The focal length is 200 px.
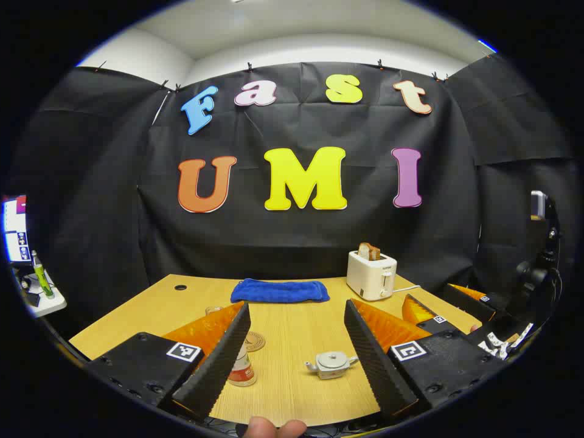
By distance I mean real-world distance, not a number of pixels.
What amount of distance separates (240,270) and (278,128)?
0.689 metres

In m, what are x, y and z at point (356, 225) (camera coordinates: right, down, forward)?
(0.249, 0.030, 0.710)

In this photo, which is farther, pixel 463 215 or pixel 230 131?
pixel 230 131

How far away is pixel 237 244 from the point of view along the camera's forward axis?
2.384ft

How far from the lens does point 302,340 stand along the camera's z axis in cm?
37.1

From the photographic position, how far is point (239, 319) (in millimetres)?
111

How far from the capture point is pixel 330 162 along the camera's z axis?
71.1 cm

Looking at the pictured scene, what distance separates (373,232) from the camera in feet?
2.323

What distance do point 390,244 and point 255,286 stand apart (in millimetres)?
558

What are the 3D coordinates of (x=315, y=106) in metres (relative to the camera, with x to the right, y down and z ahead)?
(0.097, -0.565, 0.714)

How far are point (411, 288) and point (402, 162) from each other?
1.870ft

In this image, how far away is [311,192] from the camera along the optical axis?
0.715 metres

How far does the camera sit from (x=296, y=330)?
417 mm

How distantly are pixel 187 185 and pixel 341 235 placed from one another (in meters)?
0.695

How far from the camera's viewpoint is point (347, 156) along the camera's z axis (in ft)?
2.312

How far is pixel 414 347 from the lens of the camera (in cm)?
5.6

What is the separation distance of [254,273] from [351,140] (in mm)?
735

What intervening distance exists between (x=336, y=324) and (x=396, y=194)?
58.9cm

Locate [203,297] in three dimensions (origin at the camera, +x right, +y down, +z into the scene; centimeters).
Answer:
(-31.8, 31.3, 58.1)

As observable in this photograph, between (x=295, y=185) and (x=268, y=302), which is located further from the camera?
(x=295, y=185)

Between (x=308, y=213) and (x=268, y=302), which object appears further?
(x=308, y=213)
